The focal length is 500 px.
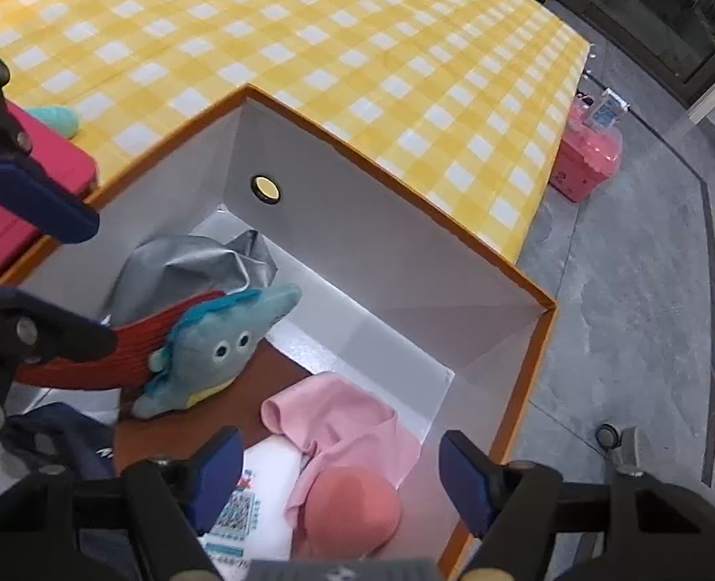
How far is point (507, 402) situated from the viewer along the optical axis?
0.233 metres

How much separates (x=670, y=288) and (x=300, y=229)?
131.7 cm

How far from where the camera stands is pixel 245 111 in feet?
0.869

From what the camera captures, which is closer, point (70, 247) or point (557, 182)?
point (70, 247)

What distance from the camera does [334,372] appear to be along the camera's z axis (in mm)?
316

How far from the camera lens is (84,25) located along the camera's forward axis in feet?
1.297

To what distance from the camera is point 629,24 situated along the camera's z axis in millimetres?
2170

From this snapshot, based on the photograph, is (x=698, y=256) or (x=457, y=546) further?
(x=698, y=256)

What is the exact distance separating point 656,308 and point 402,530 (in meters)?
1.220

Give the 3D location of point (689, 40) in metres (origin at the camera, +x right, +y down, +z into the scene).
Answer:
(1.811, -1.399, 2.018)

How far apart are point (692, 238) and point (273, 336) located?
1.685m

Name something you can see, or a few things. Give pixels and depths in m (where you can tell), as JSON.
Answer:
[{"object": "pink cloth", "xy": [343, 425], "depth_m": 0.276}, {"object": "orange-edged box", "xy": [534, 378]}, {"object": "pink ball", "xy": [354, 508], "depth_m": 0.230}, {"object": "square code", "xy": [235, 515]}, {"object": "small teal toy", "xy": [55, 118]}, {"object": "yellow checked table", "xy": [318, 26], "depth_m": 0.504}]

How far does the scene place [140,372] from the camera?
8.76 inches

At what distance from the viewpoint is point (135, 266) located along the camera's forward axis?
10.01 inches

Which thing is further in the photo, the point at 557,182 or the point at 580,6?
the point at 580,6

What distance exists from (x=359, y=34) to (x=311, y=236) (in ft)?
1.095

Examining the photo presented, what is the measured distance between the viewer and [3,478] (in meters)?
0.209

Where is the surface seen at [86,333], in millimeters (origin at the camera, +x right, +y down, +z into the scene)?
(-81, 12, 134)
